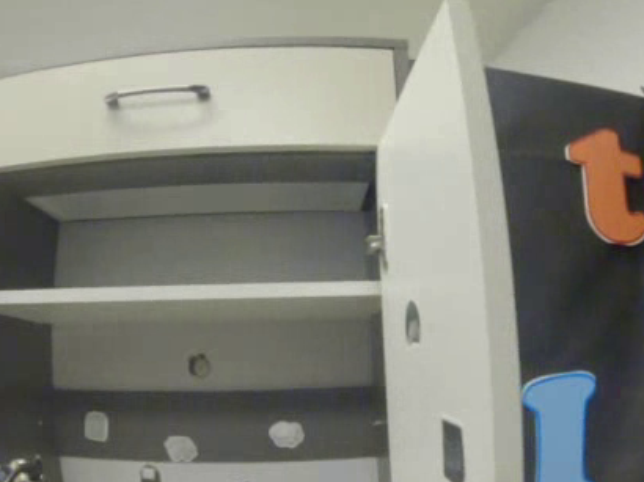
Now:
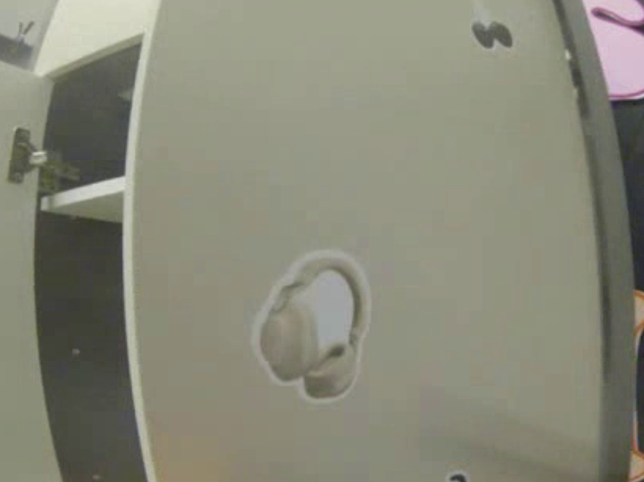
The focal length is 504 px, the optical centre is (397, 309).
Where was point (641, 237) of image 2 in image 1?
hidden
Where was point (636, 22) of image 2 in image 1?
hidden
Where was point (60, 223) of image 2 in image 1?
out of view
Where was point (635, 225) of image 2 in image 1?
hidden
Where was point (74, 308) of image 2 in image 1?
out of view
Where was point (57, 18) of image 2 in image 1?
out of view
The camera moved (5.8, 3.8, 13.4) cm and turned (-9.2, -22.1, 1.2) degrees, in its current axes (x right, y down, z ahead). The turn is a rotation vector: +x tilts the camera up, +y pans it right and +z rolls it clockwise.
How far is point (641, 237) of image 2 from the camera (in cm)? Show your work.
In image 1: hidden, so can't triangulate
Depth ≈ 60.4 cm
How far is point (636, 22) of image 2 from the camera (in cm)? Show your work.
In image 1: hidden, so can't triangulate
Depth ≈ 58.8 cm
